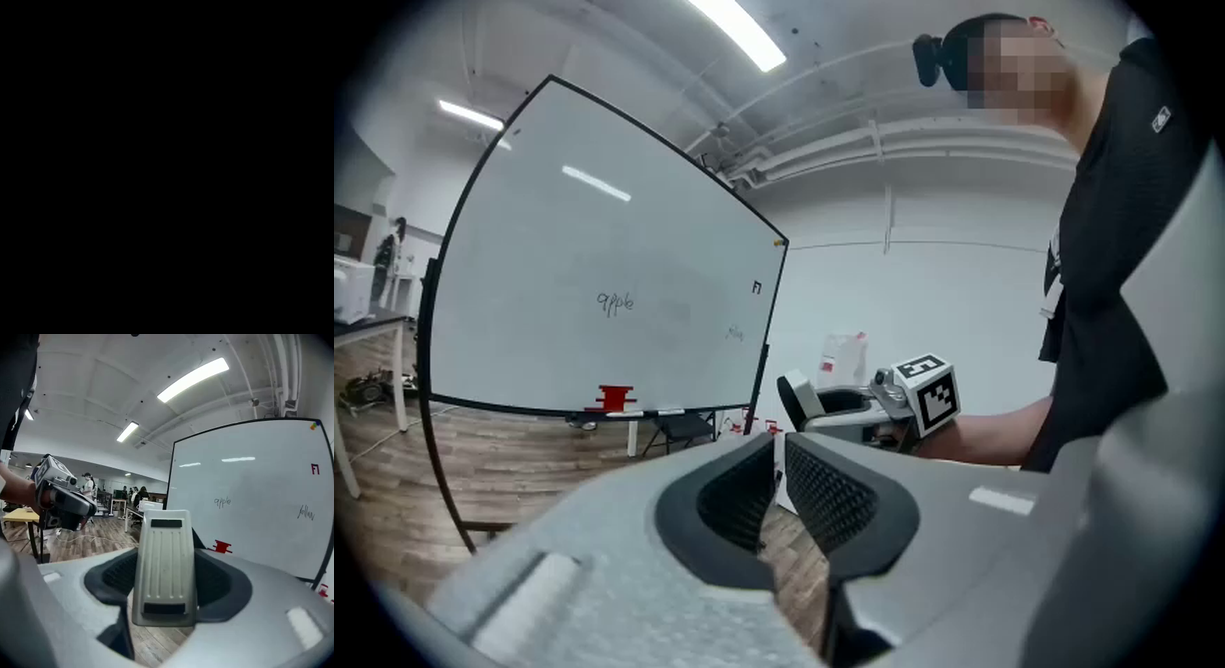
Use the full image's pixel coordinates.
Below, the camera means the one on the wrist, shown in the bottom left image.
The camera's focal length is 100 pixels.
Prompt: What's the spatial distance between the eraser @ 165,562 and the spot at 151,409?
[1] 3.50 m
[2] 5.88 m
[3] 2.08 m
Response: [1] 3.50 m

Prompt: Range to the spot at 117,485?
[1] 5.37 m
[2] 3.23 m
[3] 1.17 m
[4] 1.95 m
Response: [1] 5.37 m

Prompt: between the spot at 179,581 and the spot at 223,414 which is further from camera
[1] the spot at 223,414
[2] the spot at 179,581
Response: [1] the spot at 223,414

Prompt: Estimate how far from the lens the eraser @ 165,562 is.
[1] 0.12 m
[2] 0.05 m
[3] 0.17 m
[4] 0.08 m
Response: [4] 0.08 m

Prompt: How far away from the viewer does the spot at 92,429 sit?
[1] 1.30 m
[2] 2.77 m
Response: [2] 2.77 m

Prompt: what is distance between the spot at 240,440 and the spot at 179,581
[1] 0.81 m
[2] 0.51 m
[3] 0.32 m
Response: [1] 0.81 m

